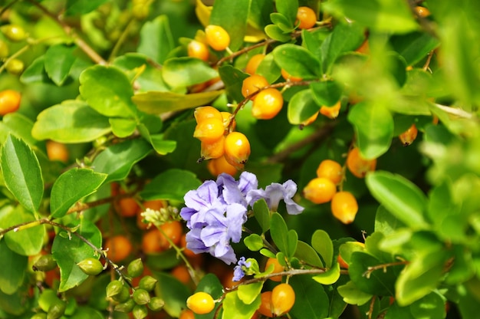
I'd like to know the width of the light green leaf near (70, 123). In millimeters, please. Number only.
14
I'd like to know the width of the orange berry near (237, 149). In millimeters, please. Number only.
7
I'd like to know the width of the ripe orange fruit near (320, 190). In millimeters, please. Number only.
8
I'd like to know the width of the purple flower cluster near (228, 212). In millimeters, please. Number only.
24
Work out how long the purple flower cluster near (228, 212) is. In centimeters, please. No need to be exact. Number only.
3
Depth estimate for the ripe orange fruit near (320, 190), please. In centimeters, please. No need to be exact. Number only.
29
